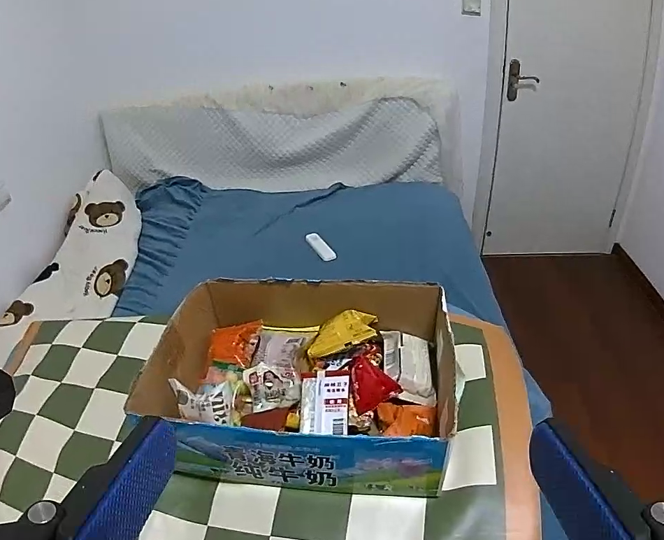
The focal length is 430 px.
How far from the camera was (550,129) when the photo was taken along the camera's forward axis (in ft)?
5.621

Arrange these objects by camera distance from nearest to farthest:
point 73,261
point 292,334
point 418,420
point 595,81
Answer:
point 418,420
point 292,334
point 73,261
point 595,81

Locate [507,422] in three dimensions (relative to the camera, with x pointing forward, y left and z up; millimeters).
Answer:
(440, -199, -172)

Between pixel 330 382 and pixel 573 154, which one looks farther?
pixel 573 154

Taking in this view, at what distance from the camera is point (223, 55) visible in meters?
1.546

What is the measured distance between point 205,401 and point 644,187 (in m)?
2.216

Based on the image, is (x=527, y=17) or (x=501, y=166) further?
(x=501, y=166)

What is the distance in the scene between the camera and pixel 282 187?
5.724ft

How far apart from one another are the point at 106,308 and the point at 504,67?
5.705 ft

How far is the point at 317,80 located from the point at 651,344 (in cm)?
183.0

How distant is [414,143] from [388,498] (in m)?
1.493

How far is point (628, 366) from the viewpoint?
1.454 metres

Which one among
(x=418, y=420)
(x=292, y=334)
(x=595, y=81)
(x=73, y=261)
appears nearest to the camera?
(x=418, y=420)

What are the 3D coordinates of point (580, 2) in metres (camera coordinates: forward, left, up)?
(1.357, -1.042, 1.160)

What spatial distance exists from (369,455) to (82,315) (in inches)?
43.32

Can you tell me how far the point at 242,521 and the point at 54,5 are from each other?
1.789 metres

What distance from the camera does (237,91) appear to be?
62.91 inches

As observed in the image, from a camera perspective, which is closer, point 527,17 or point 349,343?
point 349,343

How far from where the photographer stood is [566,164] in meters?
1.806

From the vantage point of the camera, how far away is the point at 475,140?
1757 millimetres

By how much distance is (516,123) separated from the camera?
1.710m

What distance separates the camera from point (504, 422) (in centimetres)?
44.3

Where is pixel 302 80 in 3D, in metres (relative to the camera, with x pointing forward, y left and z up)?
(1.616, 0.121, 0.757)
